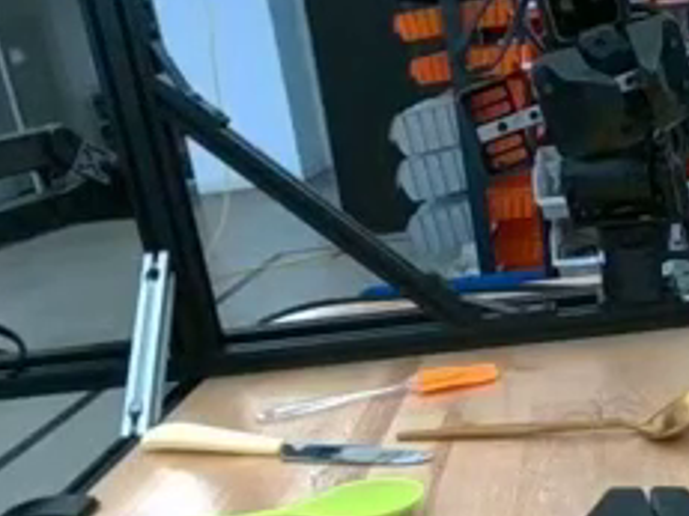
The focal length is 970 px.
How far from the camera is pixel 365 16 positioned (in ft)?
14.645

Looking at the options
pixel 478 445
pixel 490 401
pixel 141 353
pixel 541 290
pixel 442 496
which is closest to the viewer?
pixel 442 496

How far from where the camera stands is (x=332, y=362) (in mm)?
790

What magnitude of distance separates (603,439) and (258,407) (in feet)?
0.910

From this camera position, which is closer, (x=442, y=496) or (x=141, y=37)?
(x=442, y=496)

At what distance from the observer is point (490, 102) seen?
2.705m

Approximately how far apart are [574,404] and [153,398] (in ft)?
1.031

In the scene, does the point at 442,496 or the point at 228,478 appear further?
the point at 228,478

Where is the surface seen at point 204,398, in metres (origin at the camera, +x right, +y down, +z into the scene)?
(-0.104, 0.110, 0.777)

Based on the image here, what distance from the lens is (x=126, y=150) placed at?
78.7cm

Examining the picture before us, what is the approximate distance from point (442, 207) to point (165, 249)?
7.326ft

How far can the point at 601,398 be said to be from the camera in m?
0.614

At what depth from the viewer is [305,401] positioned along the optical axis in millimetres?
722

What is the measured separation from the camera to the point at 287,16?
539.3 cm

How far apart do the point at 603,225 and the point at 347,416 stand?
24.1cm

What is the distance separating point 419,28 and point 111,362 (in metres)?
2.167

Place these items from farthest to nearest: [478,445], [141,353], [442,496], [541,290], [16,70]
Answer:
[16,70] > [541,290] > [141,353] > [478,445] > [442,496]

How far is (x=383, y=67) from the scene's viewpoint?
14.713ft

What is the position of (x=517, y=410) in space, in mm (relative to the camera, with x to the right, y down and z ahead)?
(113, 99, 619)

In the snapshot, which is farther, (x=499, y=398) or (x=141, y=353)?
(x=141, y=353)

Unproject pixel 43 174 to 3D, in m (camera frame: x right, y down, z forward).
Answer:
(-0.266, -0.072, 0.970)

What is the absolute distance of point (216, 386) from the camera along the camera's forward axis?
0.796m

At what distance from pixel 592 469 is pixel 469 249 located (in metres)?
2.470
